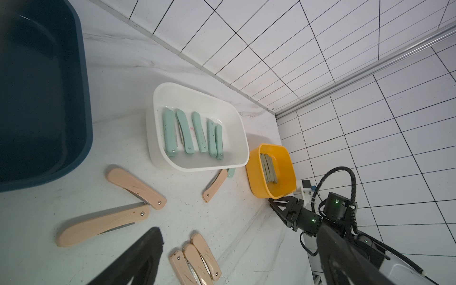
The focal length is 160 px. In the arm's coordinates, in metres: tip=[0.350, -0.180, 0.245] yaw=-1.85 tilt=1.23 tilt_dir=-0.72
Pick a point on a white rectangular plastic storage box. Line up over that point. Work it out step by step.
White rectangular plastic storage box: at (173, 96)
Spot straight below the gripper: (109, 242)
Error right in the picture ≈ 0.014 m
Error up in the picture ≈ 0.244 m
Picture right, in the arm's axes = (cos(yaw), sin(yaw)) = (cos(-1.85), sin(-1.85)) = (-0.276, -0.961)
Picture up, in the arm's axes = (-sin(yaw), cos(yaw)) = (0.961, -0.276)
Move = error right × picture right + error up × picture up = 0.014 × (-0.276, -0.961) + 0.244 × (0.961, -0.276) = (0.231, -0.081) m
New position = tip + move = (0.350, -0.180) + (0.231, -0.081) = (0.581, -0.261) m
Distance to move = √(0.231² + (-0.081)²) = 0.245 m
Lined up to begin with (within 0.02 m)? 0.245 ≥ 0.02, so no
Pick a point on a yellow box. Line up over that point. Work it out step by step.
Yellow box: at (265, 189)
Spot straight below the gripper: (109, 242)
Error right in the picture ≈ 0.315 m
Error up in the picture ≈ 0.128 m
Picture right, in the arm's axes = (cos(yaw), sin(yaw)) = (cos(-1.85), sin(-1.85)) = (-0.276, -0.961)
Picture up, in the arm's axes = (-sin(yaw), cos(yaw)) = (0.961, -0.276)
Move = error right × picture right + error up × picture up = 0.315 × (-0.276, -0.961) + 0.128 × (0.961, -0.276) = (0.036, -0.338) m
New position = tip + move = (0.350, -0.180) + (0.036, -0.338) = (0.386, -0.518) m
Distance to move = √(0.036² + (-0.338)²) = 0.340 m
Lined up to begin with (within 0.02 m)? 0.340 ≥ 0.02, so no
